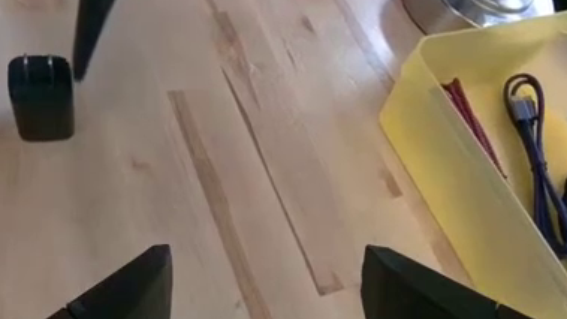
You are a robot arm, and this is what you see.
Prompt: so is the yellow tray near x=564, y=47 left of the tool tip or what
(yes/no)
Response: no

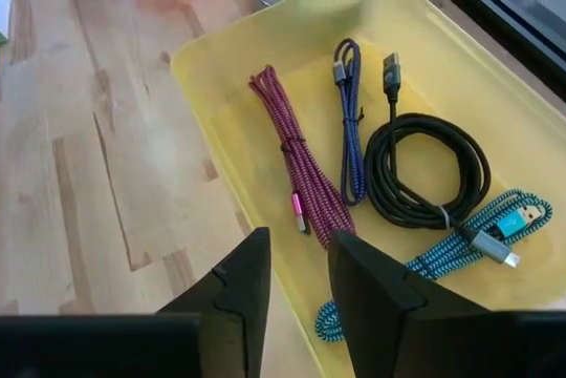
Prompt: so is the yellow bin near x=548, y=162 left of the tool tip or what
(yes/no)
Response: no

